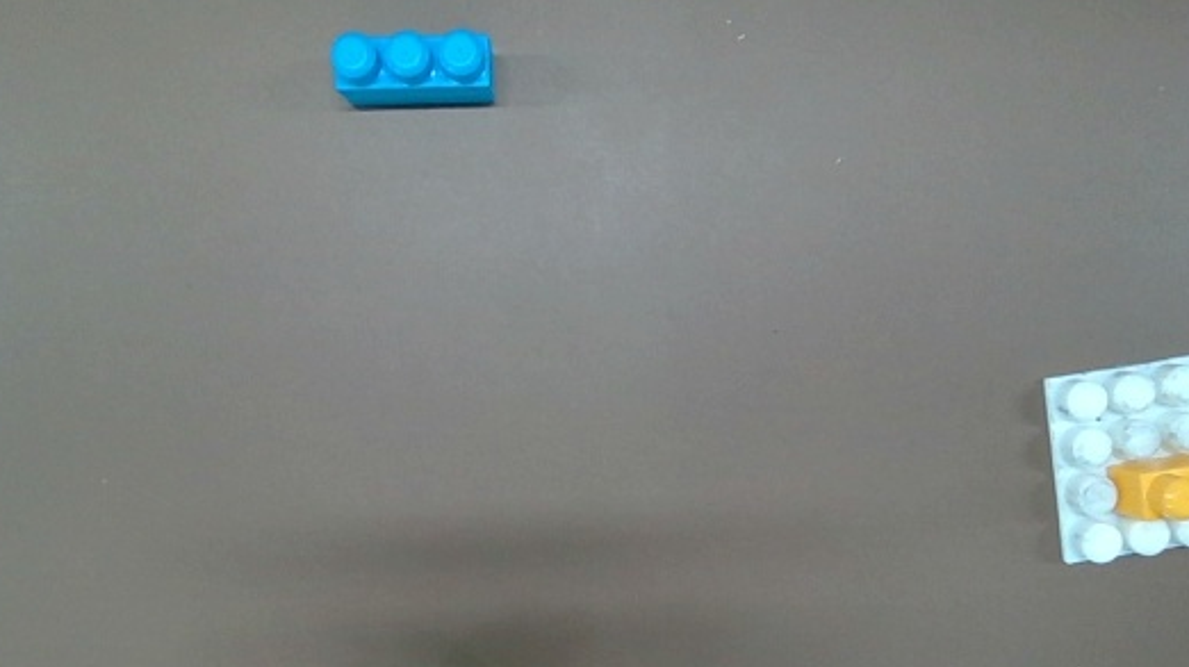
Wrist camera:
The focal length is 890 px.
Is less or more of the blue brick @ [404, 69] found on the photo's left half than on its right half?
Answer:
more
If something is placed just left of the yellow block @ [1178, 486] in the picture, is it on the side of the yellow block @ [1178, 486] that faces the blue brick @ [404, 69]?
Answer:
yes
